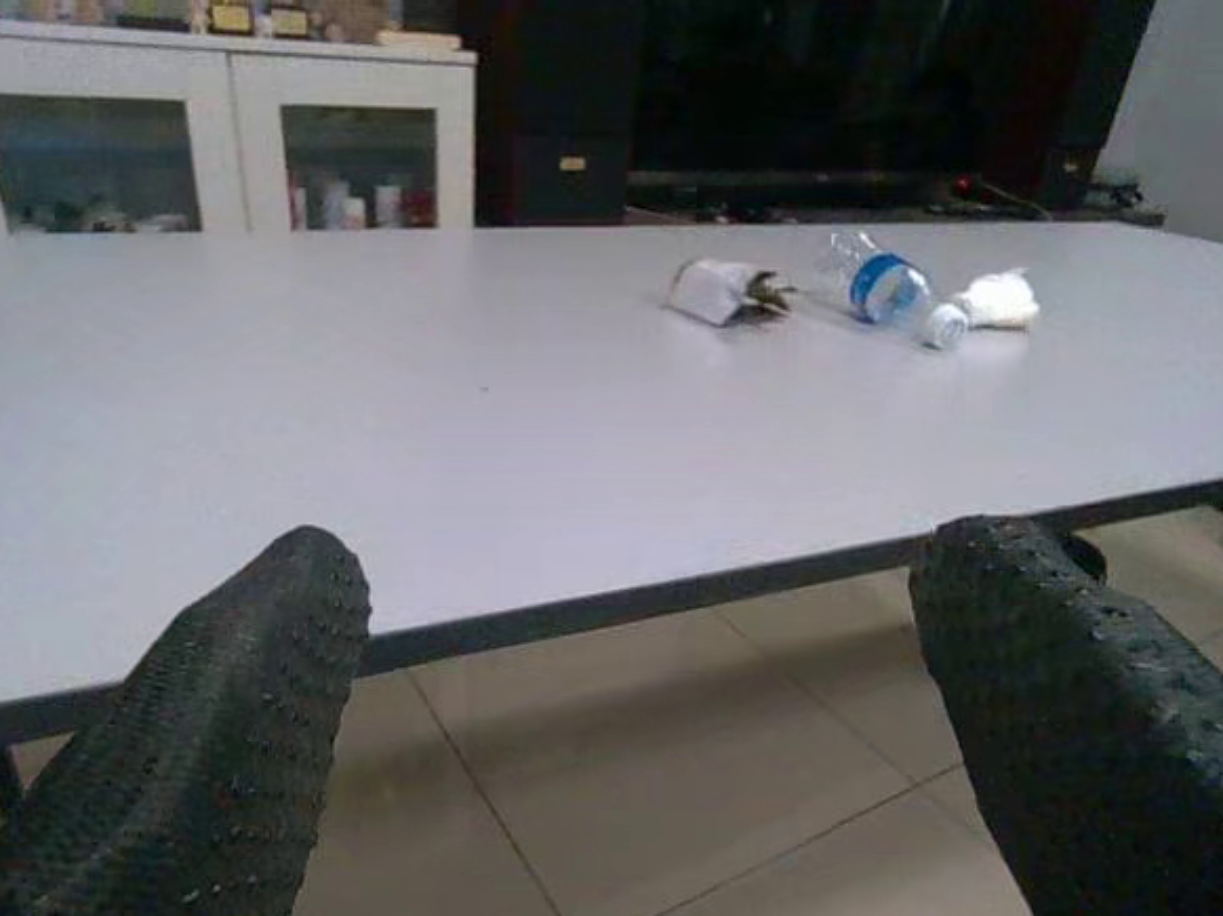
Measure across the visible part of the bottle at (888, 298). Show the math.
Real span ≈ 4.9 cm
Opposite edges: (872, 323), (910, 265)
Span in the image = √((910 - 872)² + (323 - 265)²) = 69 px
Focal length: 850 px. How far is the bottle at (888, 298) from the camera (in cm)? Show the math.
Depth = focal length · real span / span in the image = 850 · 4.9 / 69 = 60.4 cm
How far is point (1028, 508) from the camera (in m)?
0.40
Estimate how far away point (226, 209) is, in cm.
118.4
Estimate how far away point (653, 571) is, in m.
0.32
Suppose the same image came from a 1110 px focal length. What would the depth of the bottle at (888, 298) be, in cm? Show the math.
Depth = focal length · real span / span in the image = 1110 · 4.9 / 69 = 78.8 cm
